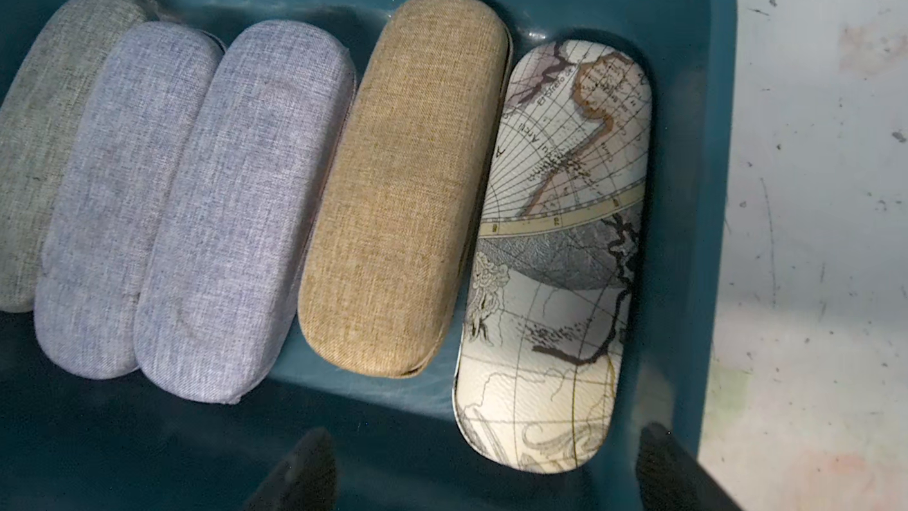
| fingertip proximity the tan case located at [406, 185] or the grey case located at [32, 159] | tan case |
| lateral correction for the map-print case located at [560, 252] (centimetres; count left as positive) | -3.2 |
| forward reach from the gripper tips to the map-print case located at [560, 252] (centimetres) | 7.4 |
